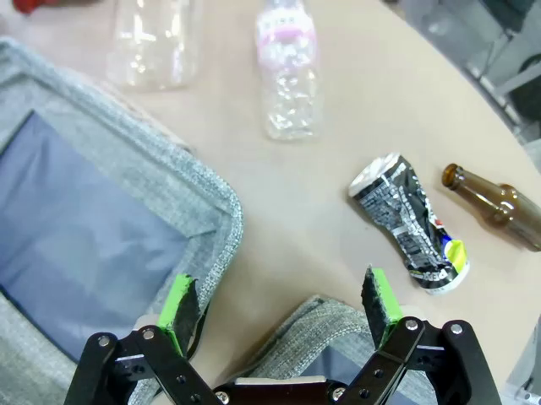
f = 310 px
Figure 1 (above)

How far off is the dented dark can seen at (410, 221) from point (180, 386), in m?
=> 0.216 meters
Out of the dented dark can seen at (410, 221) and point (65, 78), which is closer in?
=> point (65, 78)
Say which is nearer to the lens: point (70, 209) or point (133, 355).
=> point (133, 355)
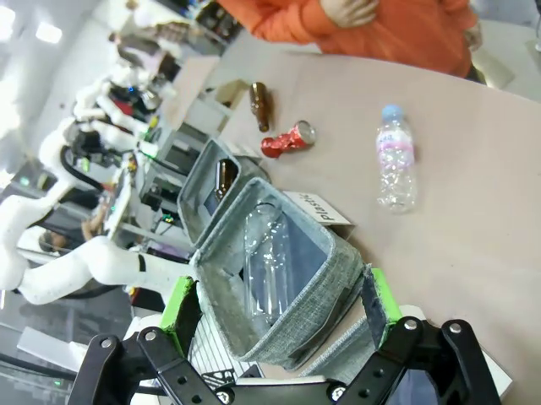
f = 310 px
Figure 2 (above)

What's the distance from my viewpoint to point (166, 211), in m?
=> 2.403 meters
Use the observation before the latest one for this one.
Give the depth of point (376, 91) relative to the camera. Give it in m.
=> 0.295 meters
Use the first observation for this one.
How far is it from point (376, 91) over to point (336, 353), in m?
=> 0.265 meters
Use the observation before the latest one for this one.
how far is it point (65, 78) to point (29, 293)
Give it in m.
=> 0.192 meters
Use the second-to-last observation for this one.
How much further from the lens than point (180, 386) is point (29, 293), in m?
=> 0.138 meters
